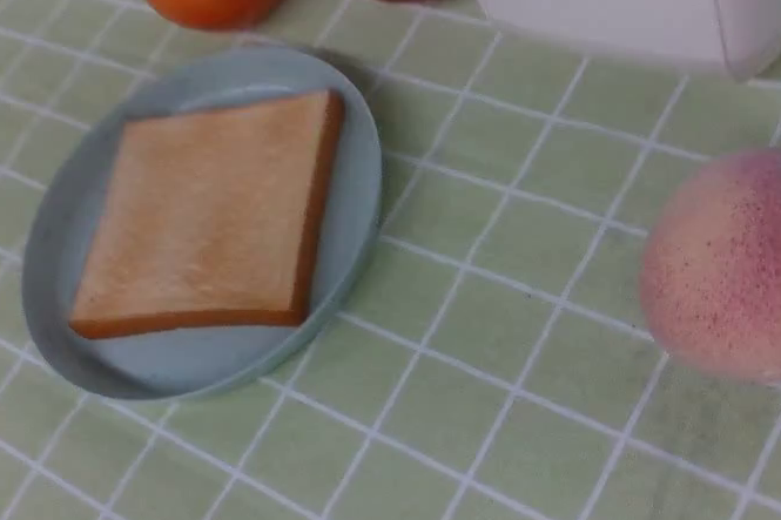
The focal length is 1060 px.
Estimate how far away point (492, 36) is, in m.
0.502
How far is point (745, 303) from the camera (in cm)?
32.9
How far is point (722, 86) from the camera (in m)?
0.444
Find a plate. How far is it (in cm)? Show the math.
Location: (199, 360)
Edges: (45, 358), (365, 102)
Size in the image = sqrt((365 - 45)**2 + (358 - 102)**2) = 410 px
Real size ~ 18.7 cm
Distance = focal length * real size / size in the image = 1060 * 18.7 / 410 = 48.3 cm
